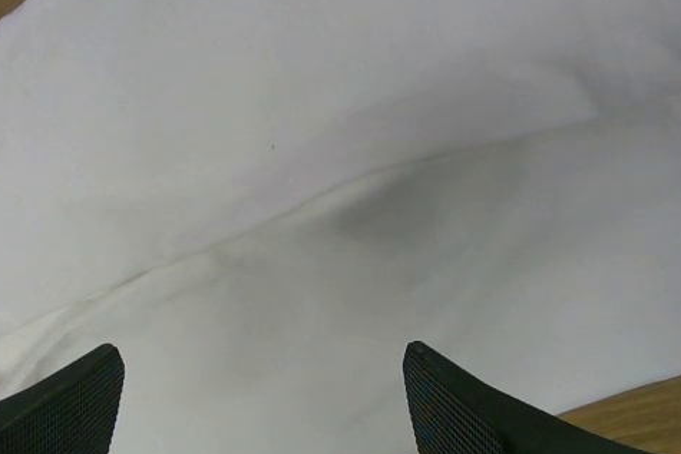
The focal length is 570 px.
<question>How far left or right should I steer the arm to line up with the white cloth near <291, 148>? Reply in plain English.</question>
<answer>The left/right displacement of the white cloth near <291, 148> relative to the tool tip is 1.0 cm to the right.</answer>
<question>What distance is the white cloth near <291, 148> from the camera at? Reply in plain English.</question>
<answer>Measured from the camera, the white cloth near <291, 148> is 21.1 cm away.</answer>
